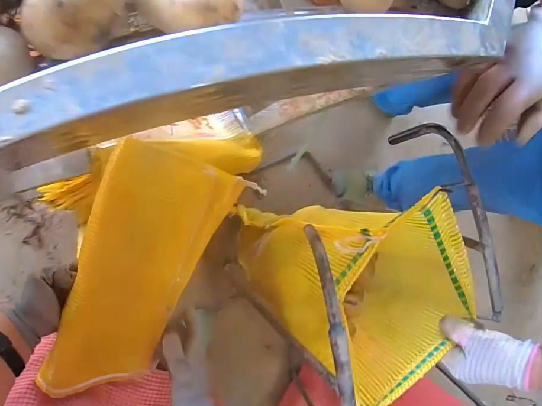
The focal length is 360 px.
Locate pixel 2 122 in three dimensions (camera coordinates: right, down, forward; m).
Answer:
(-0.105, -0.036, 0.114)

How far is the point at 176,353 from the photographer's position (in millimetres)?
401

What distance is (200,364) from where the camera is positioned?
44.4 centimetres

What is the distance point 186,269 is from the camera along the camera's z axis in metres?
0.46

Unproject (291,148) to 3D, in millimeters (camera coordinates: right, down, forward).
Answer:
(61, -153, 1027)

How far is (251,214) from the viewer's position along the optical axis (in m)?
0.95

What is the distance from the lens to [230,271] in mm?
983

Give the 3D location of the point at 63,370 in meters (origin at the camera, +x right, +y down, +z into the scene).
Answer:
(-0.260, 0.219, 0.376)

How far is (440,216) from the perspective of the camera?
15.57 inches

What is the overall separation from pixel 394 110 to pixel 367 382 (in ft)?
2.62

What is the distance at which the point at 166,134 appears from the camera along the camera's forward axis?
597mm

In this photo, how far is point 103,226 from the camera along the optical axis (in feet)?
1.20

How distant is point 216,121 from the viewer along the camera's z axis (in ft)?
2.38
